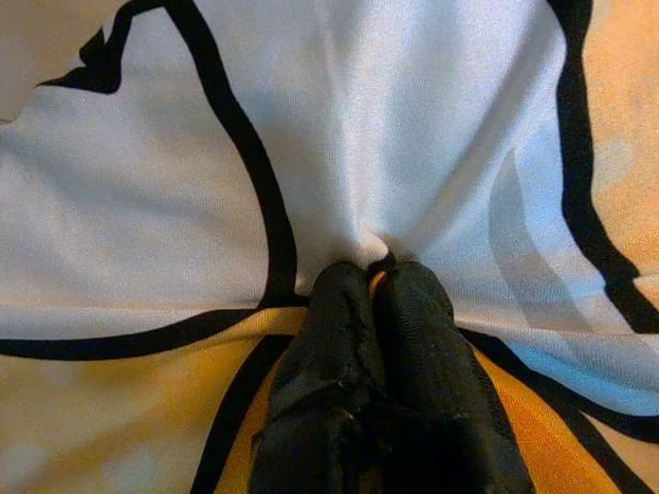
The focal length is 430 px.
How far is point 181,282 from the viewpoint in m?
0.103

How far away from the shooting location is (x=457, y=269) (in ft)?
0.304

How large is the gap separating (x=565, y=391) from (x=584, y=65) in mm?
68

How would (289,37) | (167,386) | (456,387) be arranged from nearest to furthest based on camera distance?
(456,387)
(289,37)
(167,386)

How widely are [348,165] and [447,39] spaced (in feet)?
0.097

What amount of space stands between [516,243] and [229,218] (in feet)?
0.211

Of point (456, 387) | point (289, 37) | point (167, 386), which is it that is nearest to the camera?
point (456, 387)

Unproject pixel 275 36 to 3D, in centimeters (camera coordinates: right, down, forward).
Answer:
(-1.1, -4.1, 8.3)

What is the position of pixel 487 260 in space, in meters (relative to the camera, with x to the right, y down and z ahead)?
(0.034, 0.003, 0.092)

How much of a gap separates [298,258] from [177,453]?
5.5 centimetres

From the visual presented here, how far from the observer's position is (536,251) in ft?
0.300

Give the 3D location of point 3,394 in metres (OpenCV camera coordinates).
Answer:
(-0.084, 0.038, 0.110)

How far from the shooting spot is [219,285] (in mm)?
103

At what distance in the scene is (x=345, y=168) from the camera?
0.085 m

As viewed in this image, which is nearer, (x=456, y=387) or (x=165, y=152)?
(x=456, y=387)

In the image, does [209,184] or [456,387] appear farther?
[209,184]

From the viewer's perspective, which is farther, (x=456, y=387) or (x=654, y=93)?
(x=654, y=93)

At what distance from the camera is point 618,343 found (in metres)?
0.088

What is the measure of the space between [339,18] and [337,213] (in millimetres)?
37

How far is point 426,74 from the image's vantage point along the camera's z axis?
81 millimetres

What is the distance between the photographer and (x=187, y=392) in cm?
10.3

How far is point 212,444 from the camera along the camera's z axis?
98mm

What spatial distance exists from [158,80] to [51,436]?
0.302 feet
